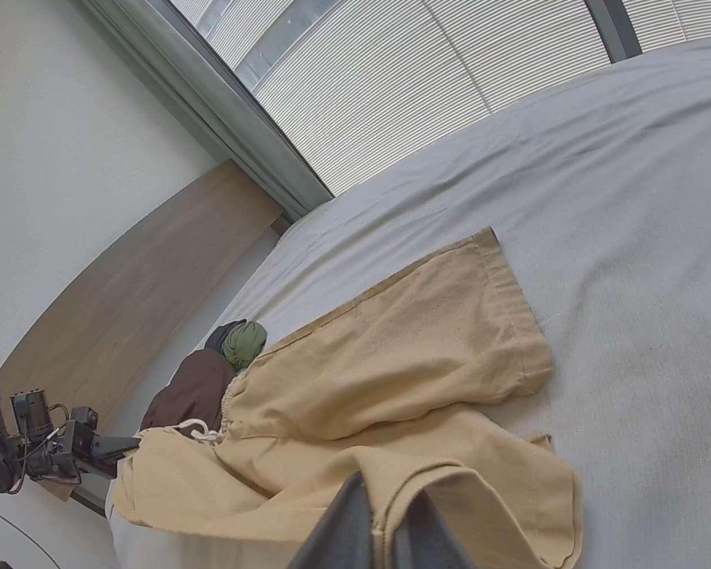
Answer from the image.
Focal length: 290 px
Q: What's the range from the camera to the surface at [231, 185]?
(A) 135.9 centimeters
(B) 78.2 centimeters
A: (A)
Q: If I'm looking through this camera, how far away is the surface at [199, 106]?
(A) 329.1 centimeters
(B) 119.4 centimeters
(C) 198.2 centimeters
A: (B)
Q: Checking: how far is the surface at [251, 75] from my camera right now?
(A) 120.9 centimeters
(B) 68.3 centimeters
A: (A)
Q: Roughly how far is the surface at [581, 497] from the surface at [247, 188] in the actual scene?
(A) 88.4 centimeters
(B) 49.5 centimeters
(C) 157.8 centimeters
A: (C)
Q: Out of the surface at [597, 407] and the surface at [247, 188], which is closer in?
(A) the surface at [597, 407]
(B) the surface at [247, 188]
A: (A)
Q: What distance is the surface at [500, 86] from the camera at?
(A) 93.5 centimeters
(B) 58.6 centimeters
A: (A)
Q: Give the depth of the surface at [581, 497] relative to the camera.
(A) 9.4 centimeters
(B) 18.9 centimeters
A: (A)
